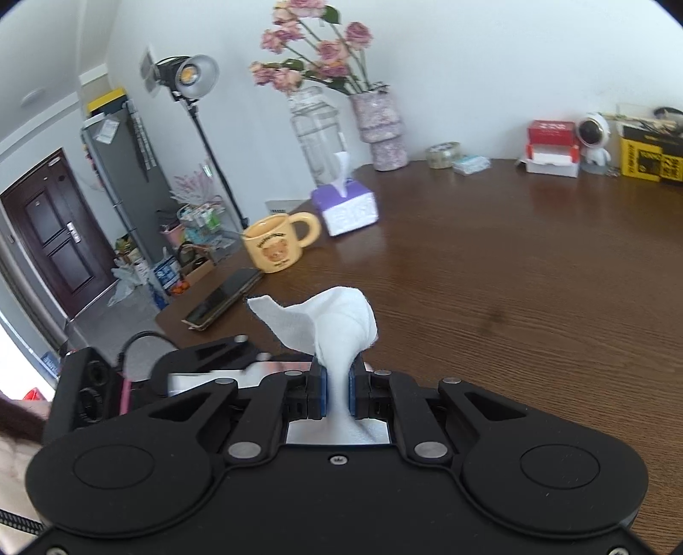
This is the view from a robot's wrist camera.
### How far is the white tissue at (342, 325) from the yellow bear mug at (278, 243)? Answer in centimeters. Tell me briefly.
~44.6cm

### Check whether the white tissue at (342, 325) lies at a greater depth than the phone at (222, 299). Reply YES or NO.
NO

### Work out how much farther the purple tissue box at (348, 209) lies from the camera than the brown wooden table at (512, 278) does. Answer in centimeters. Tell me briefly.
Something like 22.0cm.

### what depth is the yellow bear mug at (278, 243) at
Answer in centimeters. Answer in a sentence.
It's about 54.9cm away.

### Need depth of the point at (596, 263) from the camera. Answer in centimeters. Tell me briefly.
30.7cm or so.

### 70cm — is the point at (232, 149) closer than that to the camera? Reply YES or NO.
NO

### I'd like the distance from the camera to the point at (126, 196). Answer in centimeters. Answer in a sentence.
The depth is 225.0cm.

